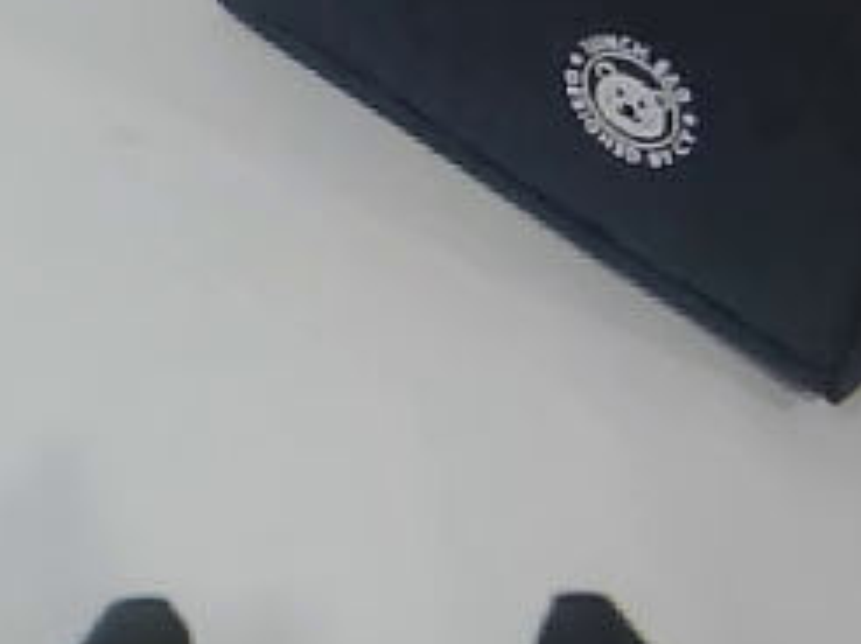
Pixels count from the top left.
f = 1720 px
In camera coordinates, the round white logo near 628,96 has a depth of 37.3cm.
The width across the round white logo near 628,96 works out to 3.3cm.
